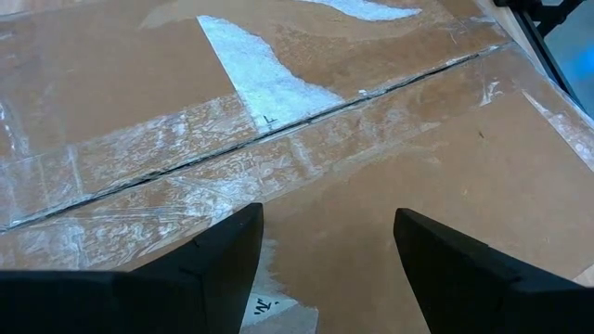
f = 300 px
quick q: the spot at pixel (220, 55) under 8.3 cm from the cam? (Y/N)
N

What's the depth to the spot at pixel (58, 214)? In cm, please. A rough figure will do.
12

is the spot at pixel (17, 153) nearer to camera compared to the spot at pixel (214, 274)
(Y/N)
N

